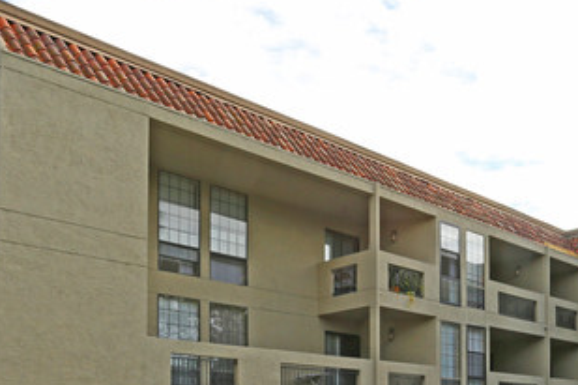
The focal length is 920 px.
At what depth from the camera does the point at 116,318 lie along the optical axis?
18.1 meters

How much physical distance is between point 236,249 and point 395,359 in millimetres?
6150

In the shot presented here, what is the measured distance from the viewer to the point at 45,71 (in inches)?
700

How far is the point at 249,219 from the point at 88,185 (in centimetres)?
710

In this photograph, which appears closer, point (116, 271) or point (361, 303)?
point (116, 271)

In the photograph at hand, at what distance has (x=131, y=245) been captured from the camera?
1864 cm

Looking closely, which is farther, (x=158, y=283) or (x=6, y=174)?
(x=158, y=283)

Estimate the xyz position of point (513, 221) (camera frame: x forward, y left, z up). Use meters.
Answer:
(32.74, -8.05, -1.04)

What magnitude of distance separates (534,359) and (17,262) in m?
20.7

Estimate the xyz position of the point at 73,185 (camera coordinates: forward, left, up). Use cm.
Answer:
(1788, 414, 11)

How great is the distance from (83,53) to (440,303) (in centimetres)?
1267

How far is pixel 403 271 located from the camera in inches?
1002

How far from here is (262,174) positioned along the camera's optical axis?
23335 mm

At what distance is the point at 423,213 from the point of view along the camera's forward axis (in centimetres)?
2664

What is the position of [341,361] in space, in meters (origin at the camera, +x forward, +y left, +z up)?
(22.98, -1.32, -4.28)

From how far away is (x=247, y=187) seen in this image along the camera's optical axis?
24232mm

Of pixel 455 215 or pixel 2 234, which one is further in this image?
pixel 455 215

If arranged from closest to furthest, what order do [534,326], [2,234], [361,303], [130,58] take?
[2,234] < [130,58] < [361,303] < [534,326]

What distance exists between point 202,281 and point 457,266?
872cm

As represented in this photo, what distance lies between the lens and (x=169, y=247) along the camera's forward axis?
22503mm

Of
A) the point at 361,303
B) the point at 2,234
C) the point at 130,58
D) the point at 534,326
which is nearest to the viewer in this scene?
the point at 2,234

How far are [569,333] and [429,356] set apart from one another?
9743 mm

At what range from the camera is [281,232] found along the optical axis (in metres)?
25.5
